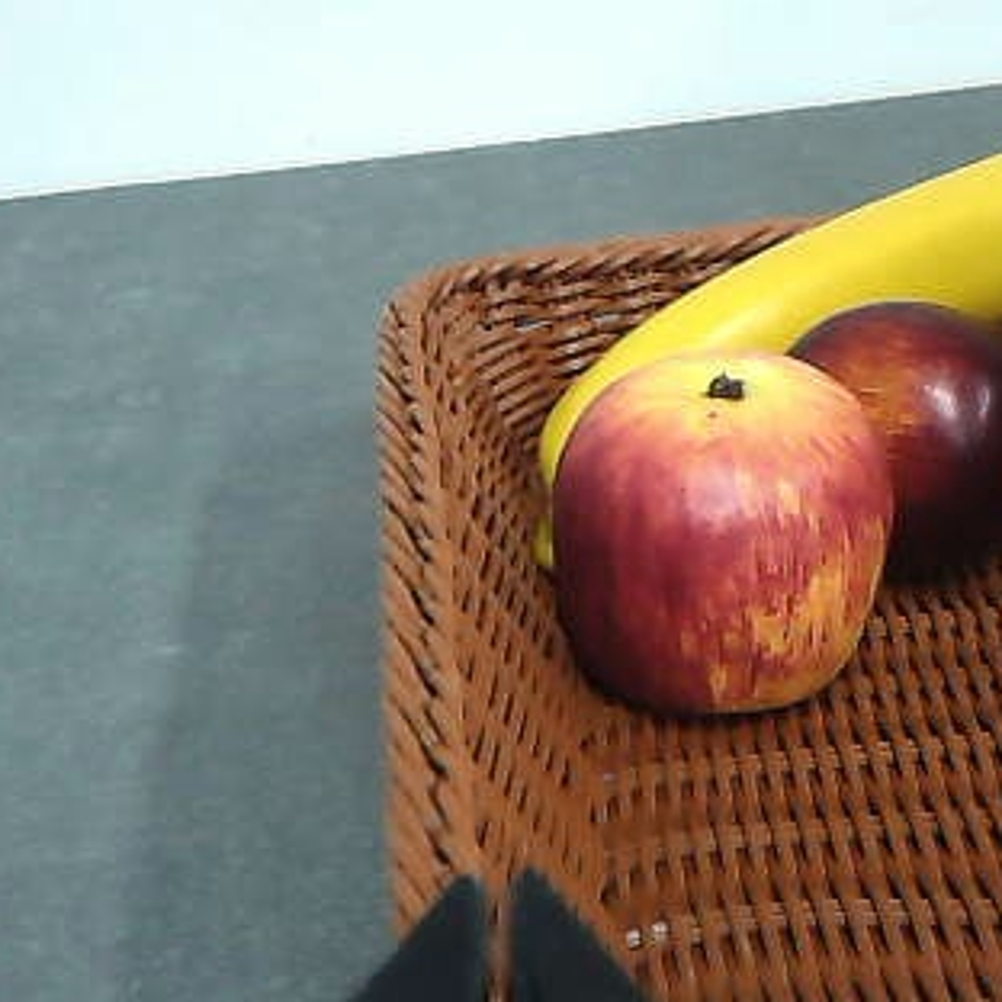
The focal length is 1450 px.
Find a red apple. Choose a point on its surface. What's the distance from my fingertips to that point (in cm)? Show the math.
Where the fingertips would meet: at (511, 917), depth ≈ 12.3 cm
Red apple: at (720, 486), depth ≈ 27.4 cm
Forward = object depth - fingertip depth = 27.4 - 12.3 = 15.1 cm
Right of the fingertips ≈ 4.1 cm
Down from the fingertips ≈ -4.5 cm
Distance = √(forward² + right² + down²) = √(15.1² + 4.1² + (-4.5)²) = 16.3 cm
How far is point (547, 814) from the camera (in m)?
0.260
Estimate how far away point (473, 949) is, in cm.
10.6
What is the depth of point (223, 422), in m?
0.471
